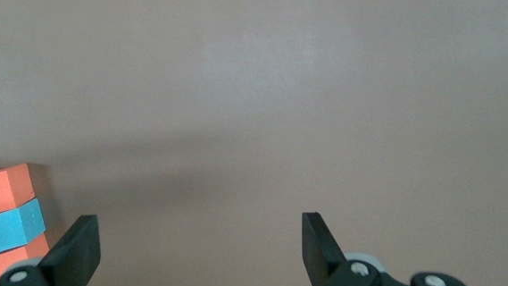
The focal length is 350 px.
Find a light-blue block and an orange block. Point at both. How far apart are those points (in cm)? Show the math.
Light-blue block: pixel (9, 230), depth ~ 53.5 cm
Orange block: pixel (4, 189), depth ~ 53.9 cm
Difference in the image plane ~ 6.3 cm
Depth difference = 53.9 - 53.5 = 0.4 cm
Total distance = sqrt(difference in the image plane**2 + depth difference**2) = sqrt(6.3**2 + 0.4**2) = 6.3 cm
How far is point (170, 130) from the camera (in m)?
0.60
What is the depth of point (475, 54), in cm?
61.5
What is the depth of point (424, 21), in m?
0.61
